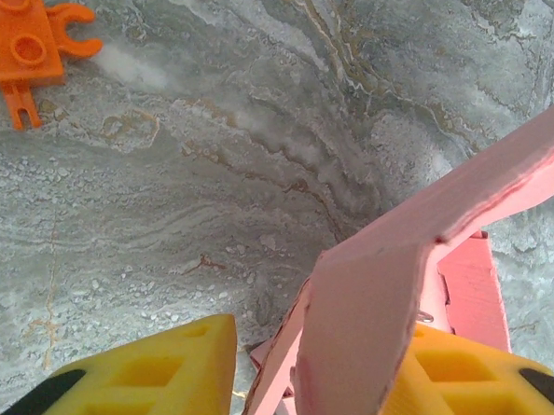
to get to the orange brick located at (29, 43), which way does the gripper go and how far on each axis
(in mm) -> 88 mm to the left; 66 mm up; 58 mm forward
